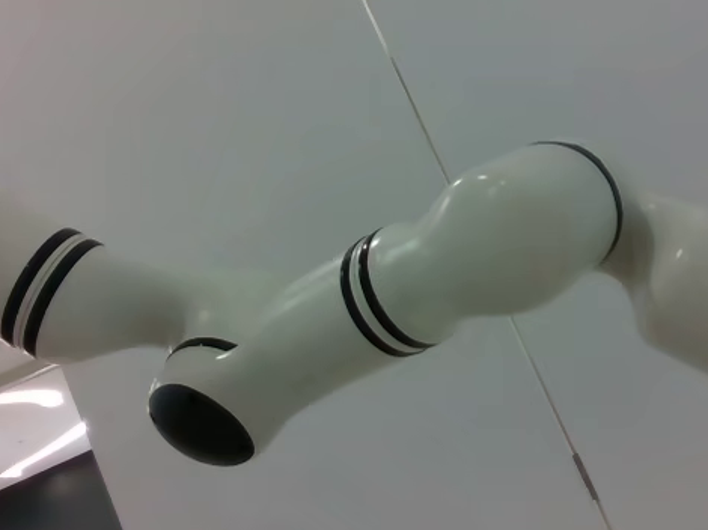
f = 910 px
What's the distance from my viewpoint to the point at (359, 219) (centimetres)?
Its depth is about 90.2 centimetres.

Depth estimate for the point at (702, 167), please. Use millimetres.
Approximately 907 millimetres.

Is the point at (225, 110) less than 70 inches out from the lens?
Yep.

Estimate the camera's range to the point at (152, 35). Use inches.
Roughly 37.3 inches from the viewpoint.

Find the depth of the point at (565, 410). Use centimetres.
85.8 centimetres, roughly.

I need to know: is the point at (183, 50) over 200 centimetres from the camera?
Nope.

